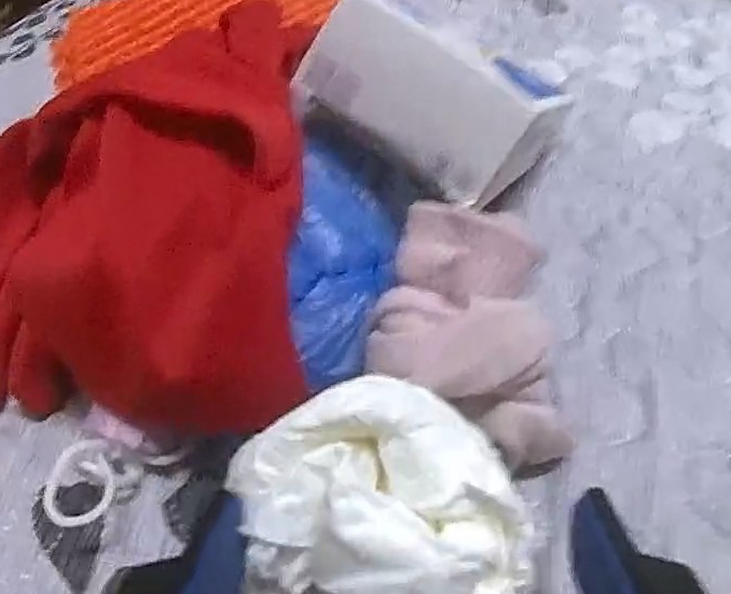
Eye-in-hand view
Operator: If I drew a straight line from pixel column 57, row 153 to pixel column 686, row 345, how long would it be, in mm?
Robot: Approximately 189 mm.
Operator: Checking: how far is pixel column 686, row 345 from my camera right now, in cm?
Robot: 17.2 cm from the camera.
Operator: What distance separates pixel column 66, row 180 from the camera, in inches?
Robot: Depth: 6.1 in.
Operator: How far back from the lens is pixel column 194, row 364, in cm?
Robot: The depth is 13.1 cm.
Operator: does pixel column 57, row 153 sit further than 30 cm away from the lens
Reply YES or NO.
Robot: NO
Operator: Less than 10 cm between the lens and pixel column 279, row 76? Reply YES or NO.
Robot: NO
